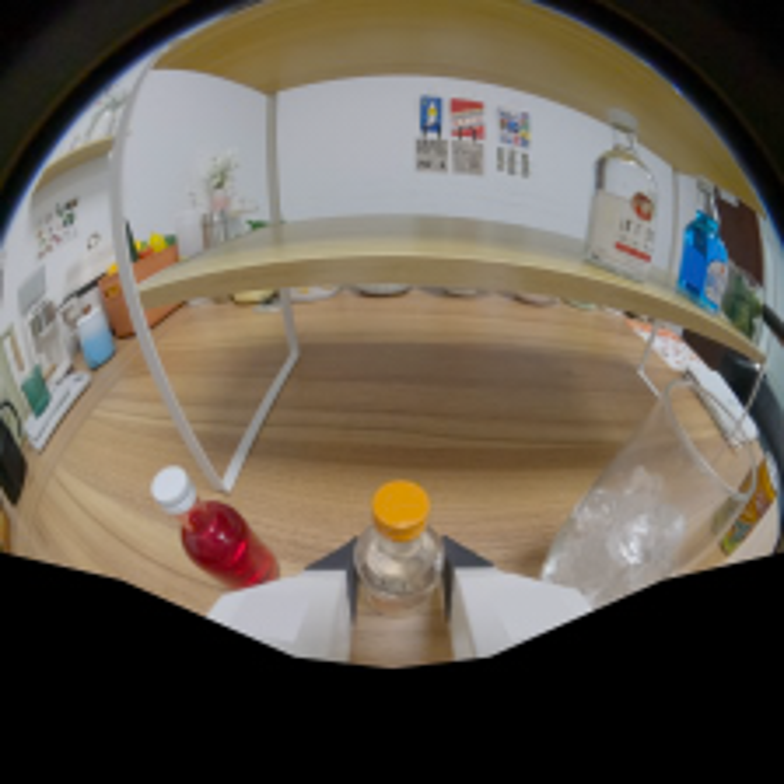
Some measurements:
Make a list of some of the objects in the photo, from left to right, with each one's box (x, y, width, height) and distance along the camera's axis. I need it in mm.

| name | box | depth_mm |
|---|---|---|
| wooden shelf | [140, 217, 623, 143] | 104 |
| red liquid bottle | [150, 466, 130, 122] | 107 |

